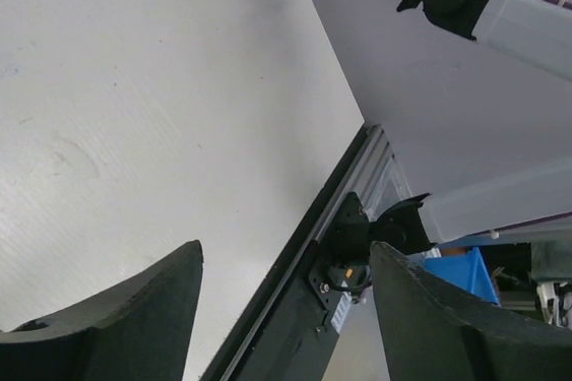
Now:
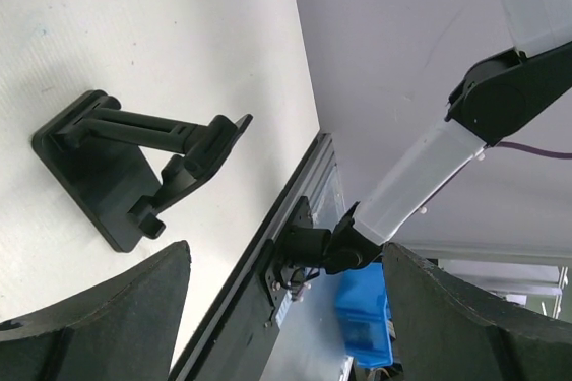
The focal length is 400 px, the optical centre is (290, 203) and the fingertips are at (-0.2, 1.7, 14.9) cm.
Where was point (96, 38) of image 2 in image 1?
[71, 68]
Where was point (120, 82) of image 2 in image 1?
[103, 104]
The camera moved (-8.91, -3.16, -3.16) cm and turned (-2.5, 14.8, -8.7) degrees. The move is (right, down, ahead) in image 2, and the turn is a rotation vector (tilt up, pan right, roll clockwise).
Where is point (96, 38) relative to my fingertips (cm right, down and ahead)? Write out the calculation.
In image 1: (71, 68)
Lens distortion: small
With the camera's turn undone = (71, 68) rotated by (2.5, -14.8, 8.7) degrees = (-63, -29)
Shift in x = -63 − 96 = -159 px
Pixels from centre = -63 − 290 = -353 px
Depth = (focal length × move right − pixels from centre × move ahead) ÷ shift = (400 × (-8.91) − (-353) × (-3.16)) ÷ (-159) = (-3564 − 1115.48) ÷ (-159) = -4679.48 ÷ (-159) = 29.4 cm
Right of the camera ≈ -14.5 cm
Down from the camera ≈ -12.3 cm
From the fingertips = (right, down, depth) − fingertips = (-14.5, -12.3, 29.4) − (-0.2, 1.7, 14.9) = (-14.3, -14.0, 14.5) cm
Would closing now pinch that exact spot? no
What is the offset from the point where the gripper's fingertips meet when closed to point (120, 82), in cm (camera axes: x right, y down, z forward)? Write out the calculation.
In image 1: (103, 104)
Lens distortion: small
With the camera's turn undone = (103, 104) rotated by (2.5, -14.8, 8.7) degrees = (-24, 25)
Shift in x = -24 − 120 = -144 px
Pixels from centre = -24 − 290 = -314 px
Depth = (focal length × move right − pixels from centre × move ahead) ÷ shift = (400 × (-8.91) − (-314) × (-3.16)) ÷ (-144) = (-3564 − 992.24) ÷ (-144) = -4556.24 ÷ (-144) = 31.6 cm
Right of the camera ≈ -13.6 cm
Down from the camera ≈ -9.6 cm
From the fingertips = (right, down, depth) − fingertips = (-13.6, -9.6, 31.6) − (-0.2, 1.7, 14.9) = (-13.4, -11.3, 16.7) cm
Would closing now pinch that exact spot? no
